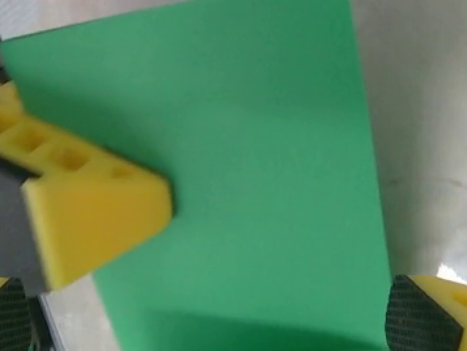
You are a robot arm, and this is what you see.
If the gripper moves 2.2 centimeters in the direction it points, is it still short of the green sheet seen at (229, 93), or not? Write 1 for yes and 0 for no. 1
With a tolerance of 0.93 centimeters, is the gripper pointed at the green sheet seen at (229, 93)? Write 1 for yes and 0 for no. 0
